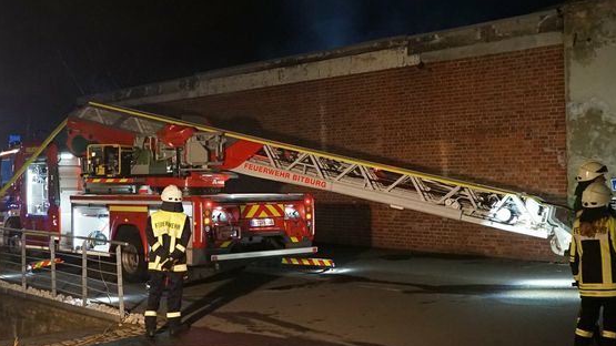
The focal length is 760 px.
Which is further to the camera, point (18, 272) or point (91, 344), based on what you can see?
point (18, 272)

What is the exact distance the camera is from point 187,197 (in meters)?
11.4

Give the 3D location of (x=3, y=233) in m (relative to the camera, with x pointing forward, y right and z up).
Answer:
(16.12, -6.36, -1.27)

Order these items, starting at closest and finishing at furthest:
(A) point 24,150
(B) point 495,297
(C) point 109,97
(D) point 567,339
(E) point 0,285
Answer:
(D) point 567,339 < (B) point 495,297 < (E) point 0,285 < (A) point 24,150 < (C) point 109,97

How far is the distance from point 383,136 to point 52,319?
27.8 ft

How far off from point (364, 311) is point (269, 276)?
11.9 feet

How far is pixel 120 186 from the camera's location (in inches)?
528

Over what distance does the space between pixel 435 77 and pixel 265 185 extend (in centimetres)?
518

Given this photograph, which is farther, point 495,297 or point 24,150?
point 24,150

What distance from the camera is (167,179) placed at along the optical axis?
12.5 metres

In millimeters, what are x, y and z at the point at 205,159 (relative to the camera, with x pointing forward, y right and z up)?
(12173, -1626, 221)

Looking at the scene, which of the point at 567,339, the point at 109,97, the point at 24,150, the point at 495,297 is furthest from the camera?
the point at 109,97

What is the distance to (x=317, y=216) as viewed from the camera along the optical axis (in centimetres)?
1835

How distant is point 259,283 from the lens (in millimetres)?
11959

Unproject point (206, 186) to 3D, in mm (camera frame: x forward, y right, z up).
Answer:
(12400, -1639, -226)

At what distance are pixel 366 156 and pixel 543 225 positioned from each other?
6.93 meters

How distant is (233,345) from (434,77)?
9308 millimetres

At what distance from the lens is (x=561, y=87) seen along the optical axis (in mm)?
13493

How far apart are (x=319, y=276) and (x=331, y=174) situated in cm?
175

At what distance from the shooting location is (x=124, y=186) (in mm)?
13342

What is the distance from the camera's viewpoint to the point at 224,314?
30.9 feet

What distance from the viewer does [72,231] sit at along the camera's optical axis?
13.9 meters
